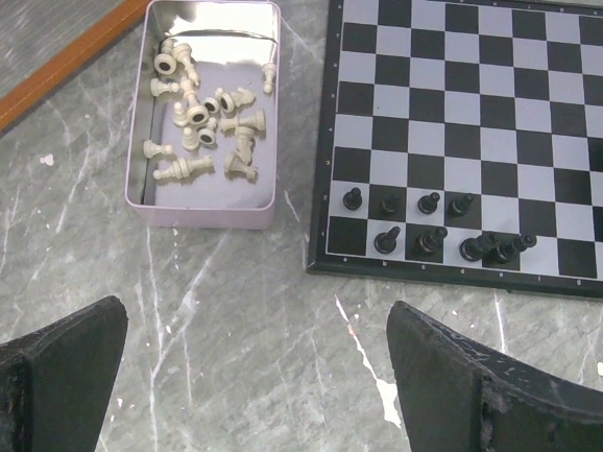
Do we move right or left to line up with the black pawn seen at (386,239)? right
The board seen at (478,94), left or right of the fingertips, and how much (inches)? Positive means right. +7.4
Quick check: fingertips to the black pawn seen at (386,239), along the approach axis, how far (inches)? 6.0
Approach-axis distance from fingertips to the board seen at (478,94), please. Use inches. 11.2
